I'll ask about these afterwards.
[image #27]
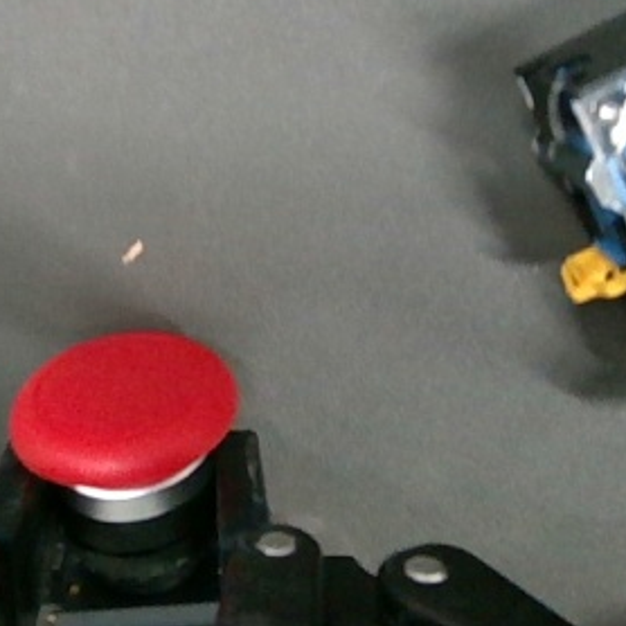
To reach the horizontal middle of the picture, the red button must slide right.
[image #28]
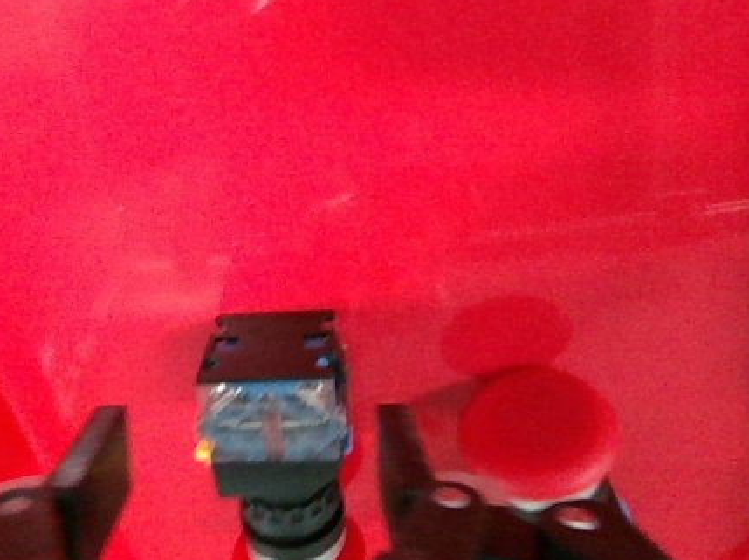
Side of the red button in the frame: right.
